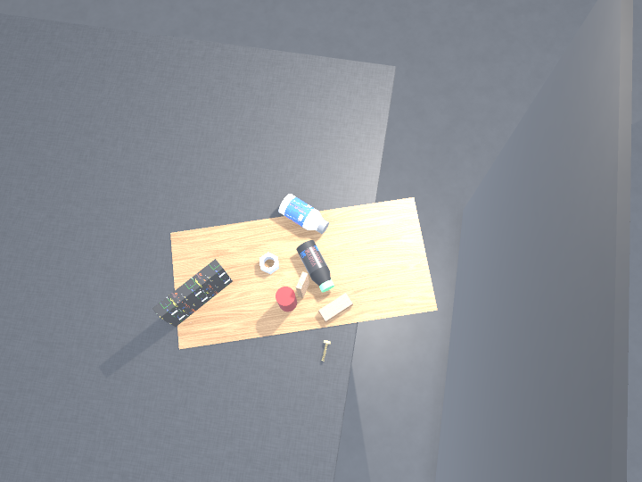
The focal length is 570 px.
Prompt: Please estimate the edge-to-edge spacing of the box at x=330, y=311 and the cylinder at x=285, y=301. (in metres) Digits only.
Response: 0.05

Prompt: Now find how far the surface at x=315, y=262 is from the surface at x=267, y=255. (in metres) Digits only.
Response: 0.11

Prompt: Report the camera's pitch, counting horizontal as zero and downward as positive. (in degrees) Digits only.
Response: 73

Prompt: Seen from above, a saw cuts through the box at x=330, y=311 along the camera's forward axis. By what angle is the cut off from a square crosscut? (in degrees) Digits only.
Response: 33

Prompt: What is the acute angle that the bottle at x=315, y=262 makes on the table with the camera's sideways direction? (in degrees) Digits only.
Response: 63

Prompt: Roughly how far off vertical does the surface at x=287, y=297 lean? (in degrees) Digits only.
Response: 89

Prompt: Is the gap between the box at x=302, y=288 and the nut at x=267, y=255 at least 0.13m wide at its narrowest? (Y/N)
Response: N

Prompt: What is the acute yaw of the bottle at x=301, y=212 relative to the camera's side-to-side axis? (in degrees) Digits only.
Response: 34

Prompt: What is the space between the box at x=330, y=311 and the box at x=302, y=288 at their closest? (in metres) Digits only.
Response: 0.04

